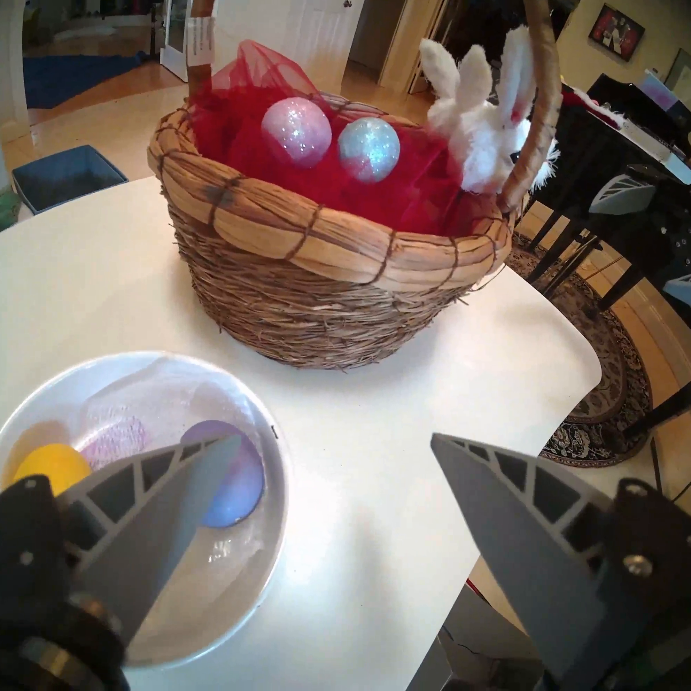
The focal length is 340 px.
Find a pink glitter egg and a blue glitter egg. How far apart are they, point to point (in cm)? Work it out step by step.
Pink glitter egg: at (297, 132), depth ~ 17.5 cm
Blue glitter egg: at (368, 149), depth ~ 19.6 cm
Gap in the image plane ~ 4.1 cm
Depth gap = 19.6 - 17.5 = 2.1 cm
Distance = sqrt(gap in the image plane**2 + depth gap**2) = sqrt(4.1**2 + 2.1**2) = 4.6 cm
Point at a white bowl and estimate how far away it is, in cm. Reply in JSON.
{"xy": [223, 604], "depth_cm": 13.5}
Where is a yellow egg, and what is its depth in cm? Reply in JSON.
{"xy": [53, 467], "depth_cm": 12.5}
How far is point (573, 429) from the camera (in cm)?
132.0
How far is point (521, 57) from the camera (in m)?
0.146
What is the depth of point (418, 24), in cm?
322.6
